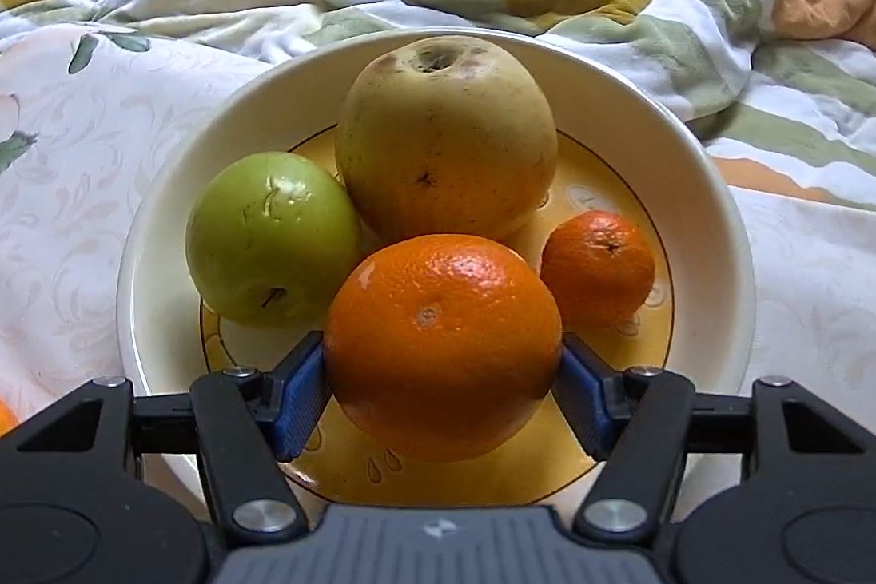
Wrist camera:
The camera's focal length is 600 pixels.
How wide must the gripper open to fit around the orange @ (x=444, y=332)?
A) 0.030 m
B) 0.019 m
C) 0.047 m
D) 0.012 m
C
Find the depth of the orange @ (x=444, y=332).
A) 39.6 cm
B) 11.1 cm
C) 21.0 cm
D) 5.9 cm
B
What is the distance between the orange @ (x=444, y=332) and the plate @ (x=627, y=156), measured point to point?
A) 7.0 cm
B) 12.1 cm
B
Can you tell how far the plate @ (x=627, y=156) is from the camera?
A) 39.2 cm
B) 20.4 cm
B
